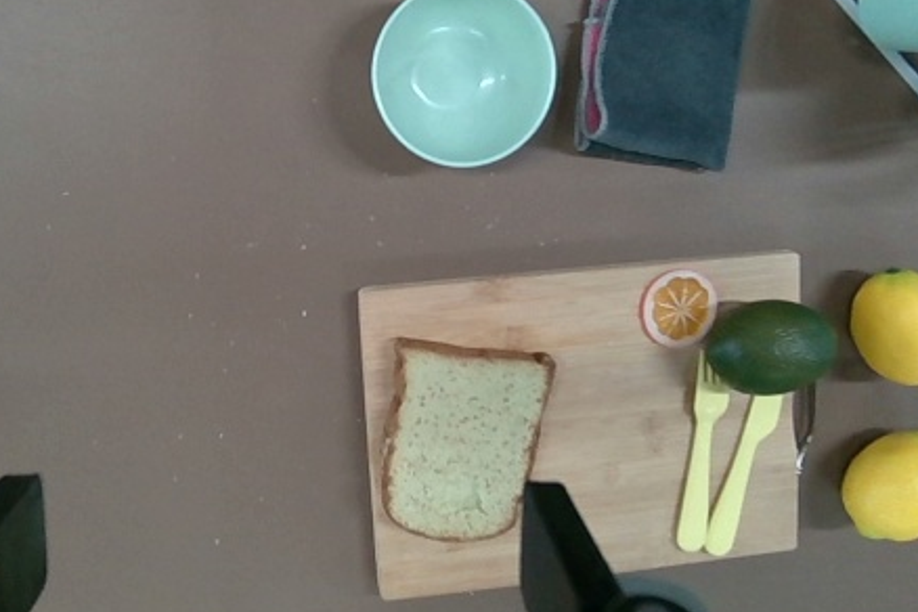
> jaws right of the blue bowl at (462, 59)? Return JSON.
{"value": false}
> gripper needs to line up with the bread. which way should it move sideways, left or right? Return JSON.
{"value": "right"}
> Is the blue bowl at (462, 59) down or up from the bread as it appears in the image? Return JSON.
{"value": "up"}
